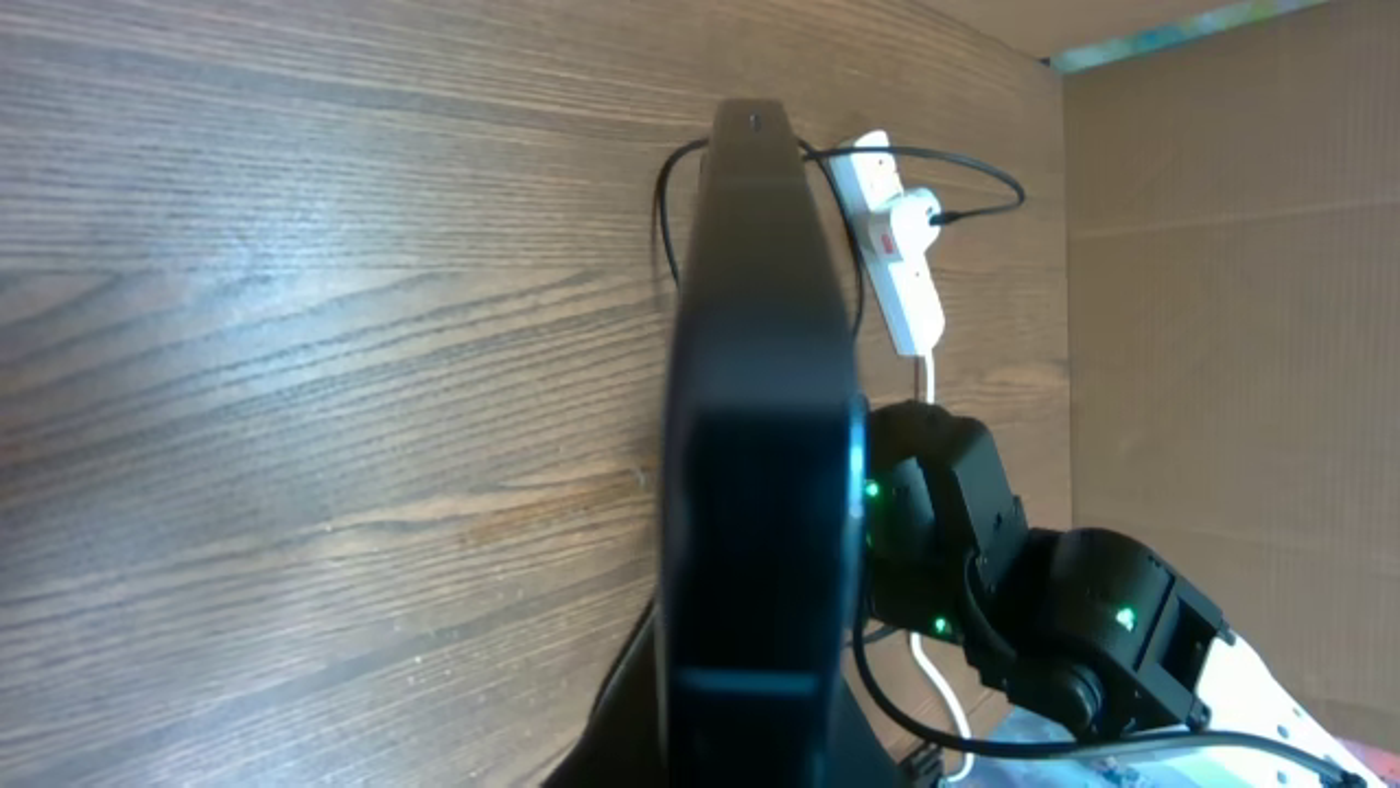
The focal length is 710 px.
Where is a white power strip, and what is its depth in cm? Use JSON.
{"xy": [887, 211], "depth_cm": 59.2}
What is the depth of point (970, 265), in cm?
77.1
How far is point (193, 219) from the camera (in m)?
0.306
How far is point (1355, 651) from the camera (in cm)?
79.2
